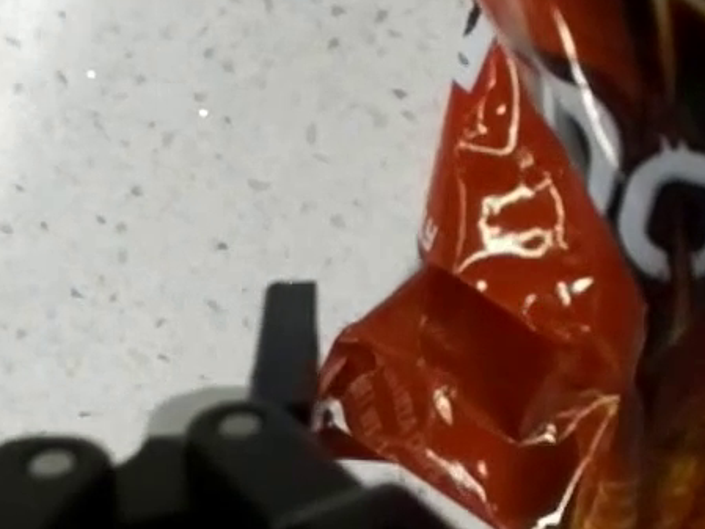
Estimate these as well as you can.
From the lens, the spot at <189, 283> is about 8.9 inches away.
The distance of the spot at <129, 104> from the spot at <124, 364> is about 2.2 inches.
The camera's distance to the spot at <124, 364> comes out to 9.3 inches.
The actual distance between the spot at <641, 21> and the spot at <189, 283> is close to 4.7 inches.
